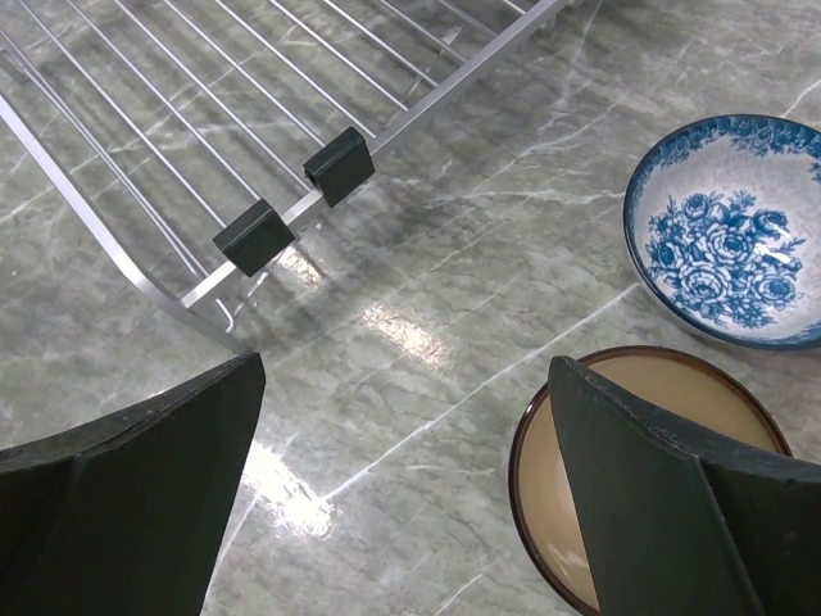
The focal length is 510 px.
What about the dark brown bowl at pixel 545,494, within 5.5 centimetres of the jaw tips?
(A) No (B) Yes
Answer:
A
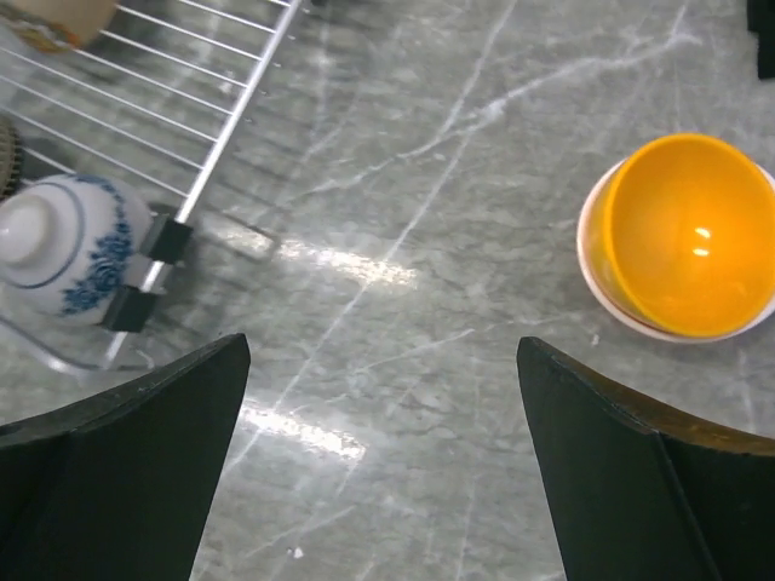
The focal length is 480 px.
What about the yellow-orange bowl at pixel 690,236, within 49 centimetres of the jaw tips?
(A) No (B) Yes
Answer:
B
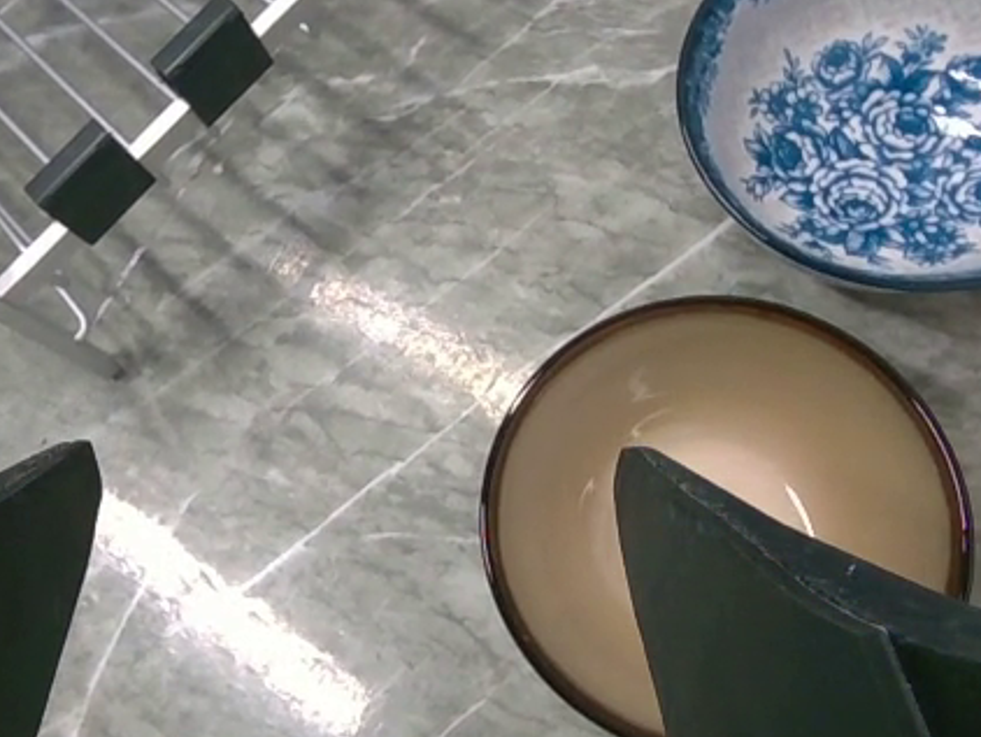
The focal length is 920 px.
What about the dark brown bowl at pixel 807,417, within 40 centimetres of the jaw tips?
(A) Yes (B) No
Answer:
A
